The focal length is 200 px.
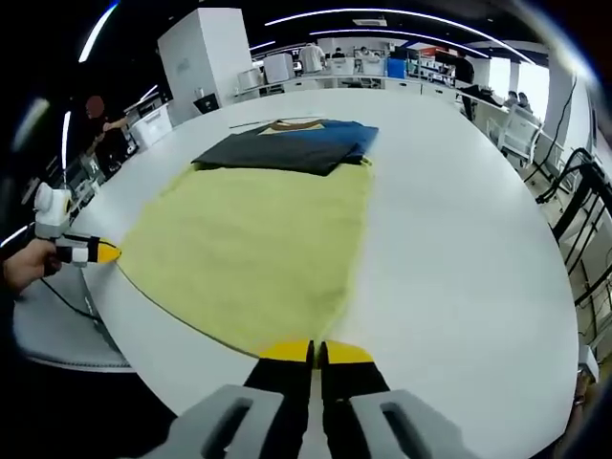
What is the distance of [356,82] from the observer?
10.186ft

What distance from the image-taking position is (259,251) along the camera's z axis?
0.17 m

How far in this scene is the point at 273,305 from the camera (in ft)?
0.46

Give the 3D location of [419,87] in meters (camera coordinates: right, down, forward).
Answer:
(1.092, -1.641, 1.388)

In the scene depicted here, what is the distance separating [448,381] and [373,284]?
91mm

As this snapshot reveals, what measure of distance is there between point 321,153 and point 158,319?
288 millimetres

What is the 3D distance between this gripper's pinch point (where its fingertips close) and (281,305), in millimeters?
38

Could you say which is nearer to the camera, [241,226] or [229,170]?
[241,226]

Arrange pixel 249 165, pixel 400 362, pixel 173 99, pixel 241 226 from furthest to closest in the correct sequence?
pixel 173 99 > pixel 249 165 > pixel 241 226 > pixel 400 362

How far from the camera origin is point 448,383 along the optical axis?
84mm

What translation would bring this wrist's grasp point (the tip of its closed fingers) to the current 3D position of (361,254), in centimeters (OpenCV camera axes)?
(2.7, -4.8, 3.0)

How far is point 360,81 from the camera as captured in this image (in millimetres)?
3070

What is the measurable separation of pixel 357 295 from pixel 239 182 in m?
0.22

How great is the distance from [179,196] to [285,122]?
29.6 cm

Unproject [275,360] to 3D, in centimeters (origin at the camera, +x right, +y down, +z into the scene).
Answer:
(-1.8, 5.4, 8.3)

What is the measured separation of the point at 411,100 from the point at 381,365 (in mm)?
826

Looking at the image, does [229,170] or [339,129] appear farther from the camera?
[339,129]

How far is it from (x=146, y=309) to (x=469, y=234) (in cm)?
33.4

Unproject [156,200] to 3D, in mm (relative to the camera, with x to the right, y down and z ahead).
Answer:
(-297, -85, 287)

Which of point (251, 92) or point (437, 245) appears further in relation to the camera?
point (251, 92)

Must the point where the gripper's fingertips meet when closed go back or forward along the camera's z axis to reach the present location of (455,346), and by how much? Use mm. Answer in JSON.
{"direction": "back", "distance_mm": 29}

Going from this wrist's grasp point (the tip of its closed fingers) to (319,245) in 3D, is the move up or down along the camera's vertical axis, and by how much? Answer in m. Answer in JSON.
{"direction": "up", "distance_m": 0.056}

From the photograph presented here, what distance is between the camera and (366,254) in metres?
0.16

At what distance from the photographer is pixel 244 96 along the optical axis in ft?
7.31

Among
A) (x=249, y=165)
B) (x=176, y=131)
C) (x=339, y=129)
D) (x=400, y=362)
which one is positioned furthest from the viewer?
(x=176, y=131)

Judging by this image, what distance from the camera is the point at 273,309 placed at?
0.452 feet

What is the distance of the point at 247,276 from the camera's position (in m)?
0.16
